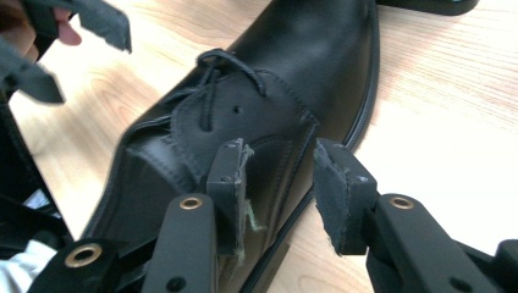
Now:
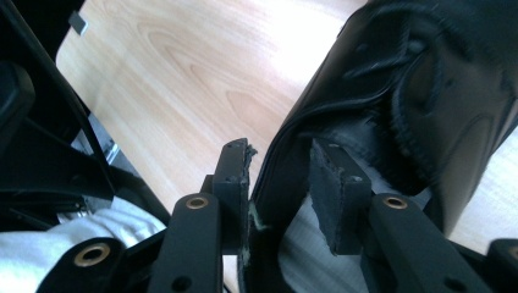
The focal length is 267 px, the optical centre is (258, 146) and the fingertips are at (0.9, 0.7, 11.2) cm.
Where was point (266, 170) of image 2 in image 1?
[112, 186]
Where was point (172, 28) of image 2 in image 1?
[111, 76]
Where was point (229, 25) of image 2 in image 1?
[155, 73]
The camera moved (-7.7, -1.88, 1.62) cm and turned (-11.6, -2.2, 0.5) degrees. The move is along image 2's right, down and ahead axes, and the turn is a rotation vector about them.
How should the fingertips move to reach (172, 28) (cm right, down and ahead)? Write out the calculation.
In image 1: (111, 76)
Lens distortion: small
Corrected for the turn = (111, 76) rotated by (11.6, 2.2, -0.5) degrees = (113, 18)
Disparity in x = 113 - 172 = -59 px
Pixels from centre = 113 - 258 = -145 px
Depth = (focal length × move right - pixels from centre × move ahead) / disparity = (267 × (-7.7) - (-145) × 1.62) / (-59) = (-2055.9 - (-234.9)) / (-59) = -1821 / (-59) = 30.9 cm
Right of the camera = (x - centre x) × depth / focal length = (172 - 258) × 30.9 / 267 = -10.0 cm
Down from the camera = (y - centre y) × depth / focal length = (28 - 146) × 30.9 / 267 = -13.7 cm
From the fingertips = (right, down, depth) - fingertips = (-10.0, -13.7, 30.9) - (0.9, 0.7, 11.2) = (-10.9, -14.4, 19.7) cm
Between the fingers? no
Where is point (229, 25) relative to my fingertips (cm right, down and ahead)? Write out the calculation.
In image 1: (155, 73)
Lens distortion: small
Corrected for the turn = (155, 73) rotated by (11.6, 2.2, -0.5) degrees = (158, 13)
Disparity in x = 158 - 229 = -71 px
Pixels from centre = 158 - 258 = -100 px
Depth = (focal length × move right - pixels from centre × move ahead) / disparity = (267 × (-7.7) - (-100) × 1.62) / (-71) = (-2055.9 - (-162)) / (-71) = -1893.9 / (-71) = 26.7 cm
Right of the camera ≈ -3.0 cm
Down from the camera ≈ -12.3 cm
From the fingertips = (right, down, depth) - fingertips = (-3.0, -12.3, 26.7) - (0.9, 0.7, 11.2) = (-3.9, -13.0, 15.5) cm
Between the fingers? no
